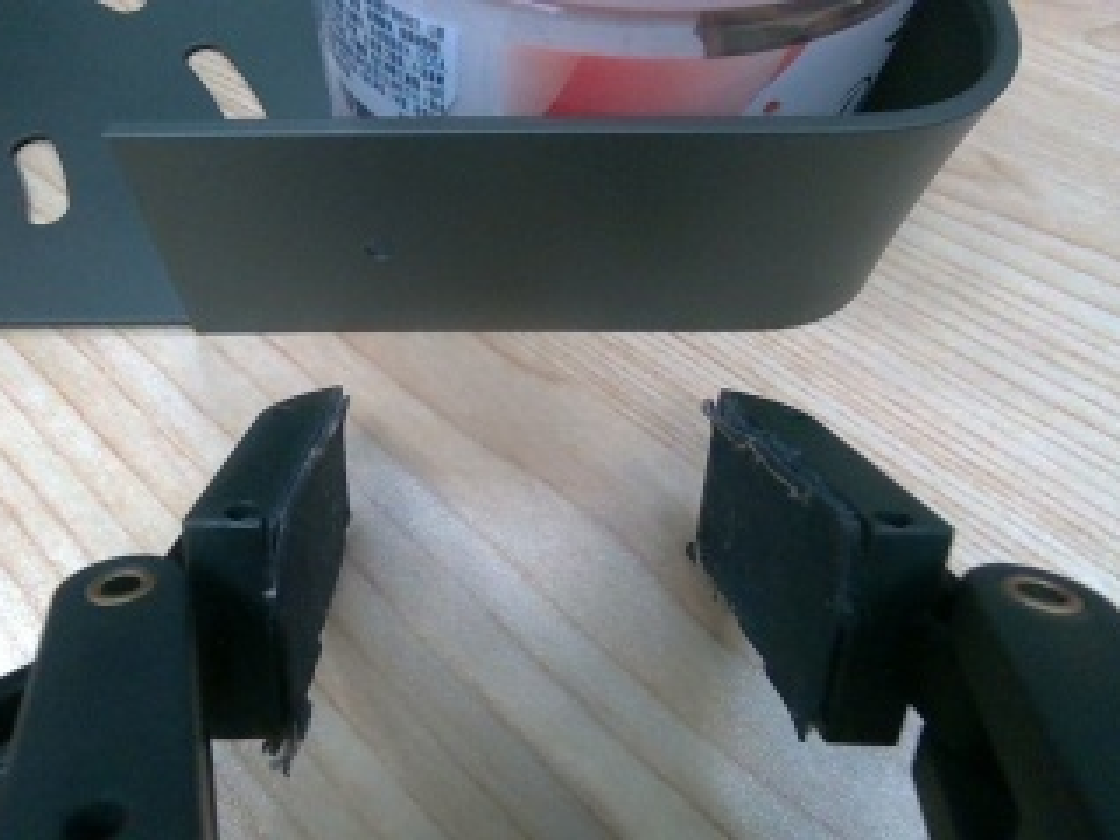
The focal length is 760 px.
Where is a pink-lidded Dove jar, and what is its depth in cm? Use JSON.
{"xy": [421, 57], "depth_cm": 9.7}
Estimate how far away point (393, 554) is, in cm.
10.8
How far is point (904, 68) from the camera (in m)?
0.12
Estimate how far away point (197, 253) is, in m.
0.11
